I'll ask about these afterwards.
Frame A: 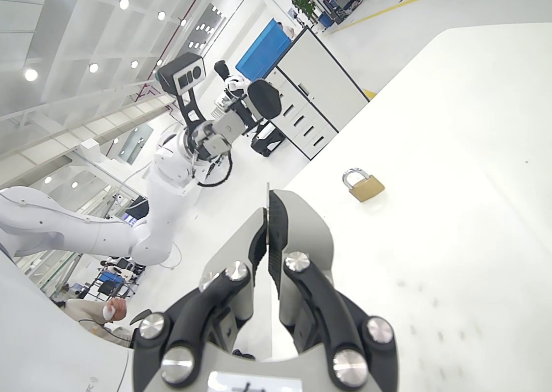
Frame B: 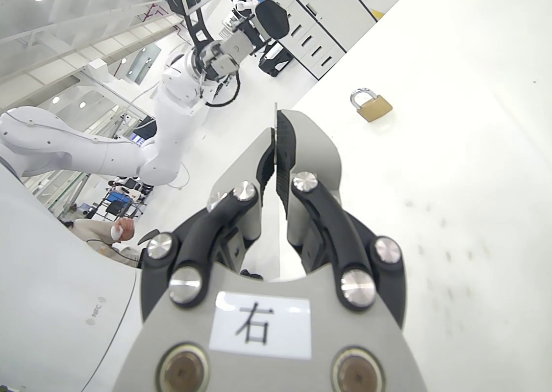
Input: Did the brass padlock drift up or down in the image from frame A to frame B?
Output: Up.
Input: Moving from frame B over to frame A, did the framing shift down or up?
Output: Up.
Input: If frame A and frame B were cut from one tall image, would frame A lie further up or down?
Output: Up.
